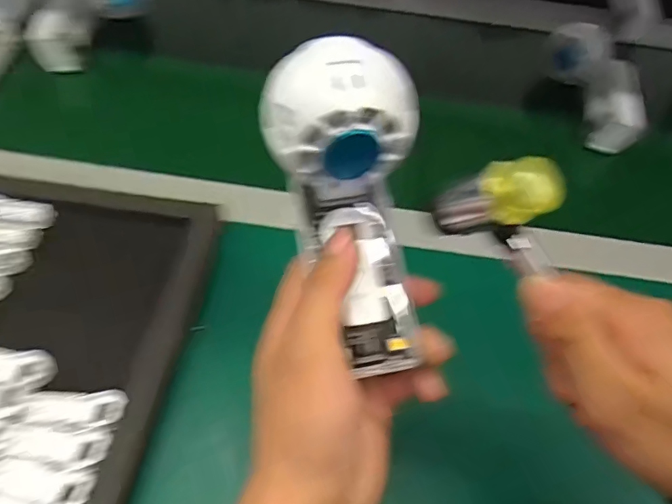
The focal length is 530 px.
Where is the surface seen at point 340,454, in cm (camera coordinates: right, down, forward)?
(0.2, 8.3, 21.9)

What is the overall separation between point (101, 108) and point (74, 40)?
0.067 metres

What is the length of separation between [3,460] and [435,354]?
0.247 meters

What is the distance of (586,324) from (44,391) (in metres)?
0.304

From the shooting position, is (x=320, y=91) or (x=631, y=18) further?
(x=631, y=18)

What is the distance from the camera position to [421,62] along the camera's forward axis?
770 mm

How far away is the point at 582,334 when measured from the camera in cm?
22.0

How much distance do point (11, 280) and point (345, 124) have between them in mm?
292

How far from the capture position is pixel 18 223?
0.398m

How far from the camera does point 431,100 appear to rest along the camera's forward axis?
2.559ft

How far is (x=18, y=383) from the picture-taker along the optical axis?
1.066 ft

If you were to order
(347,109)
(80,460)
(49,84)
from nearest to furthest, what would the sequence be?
(347,109) → (80,460) → (49,84)

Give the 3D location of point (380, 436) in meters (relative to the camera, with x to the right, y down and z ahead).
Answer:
(0.022, 0.091, 0.263)

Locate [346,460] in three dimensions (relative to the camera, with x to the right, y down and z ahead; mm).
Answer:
(4, 87, 222)

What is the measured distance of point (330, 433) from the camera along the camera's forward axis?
219mm

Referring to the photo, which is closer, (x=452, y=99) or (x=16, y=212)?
(x=16, y=212)

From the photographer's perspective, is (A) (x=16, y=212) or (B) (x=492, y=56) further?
(B) (x=492, y=56)

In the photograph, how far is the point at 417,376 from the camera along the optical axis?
0.263 meters

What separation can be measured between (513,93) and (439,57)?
123 millimetres

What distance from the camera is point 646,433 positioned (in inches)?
8.18

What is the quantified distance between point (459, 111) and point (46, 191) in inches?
21.68

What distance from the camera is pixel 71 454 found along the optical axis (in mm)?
303

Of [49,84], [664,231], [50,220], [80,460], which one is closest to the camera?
[80,460]
